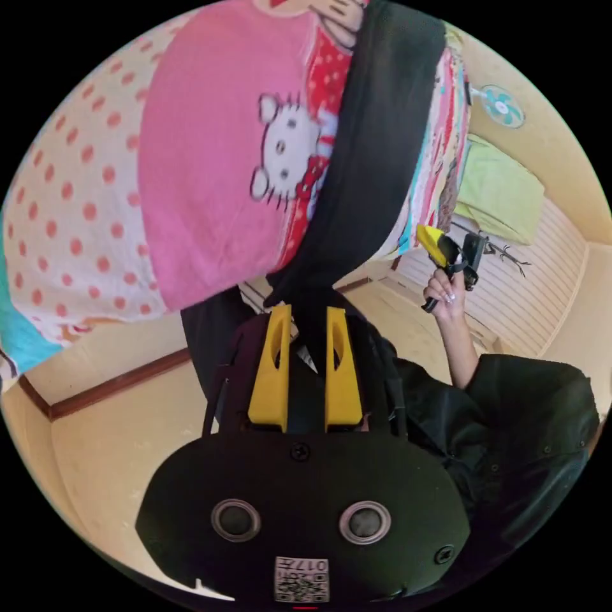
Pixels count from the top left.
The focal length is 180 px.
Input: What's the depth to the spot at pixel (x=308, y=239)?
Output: 16.8 centimeters
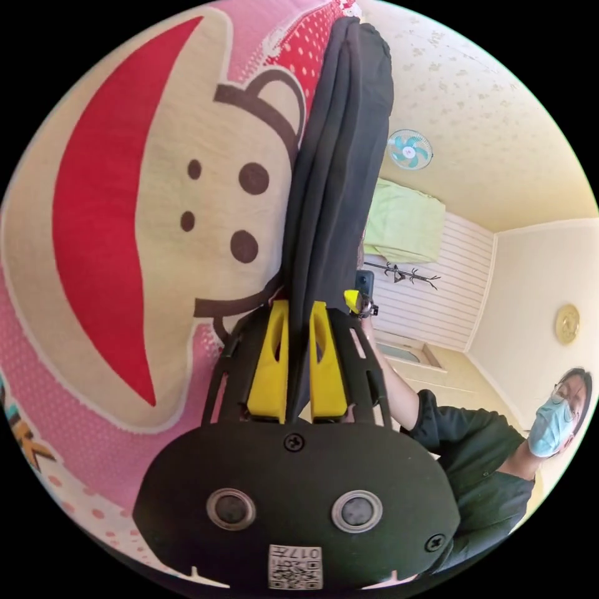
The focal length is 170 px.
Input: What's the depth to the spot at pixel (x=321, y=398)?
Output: 6.6 centimeters
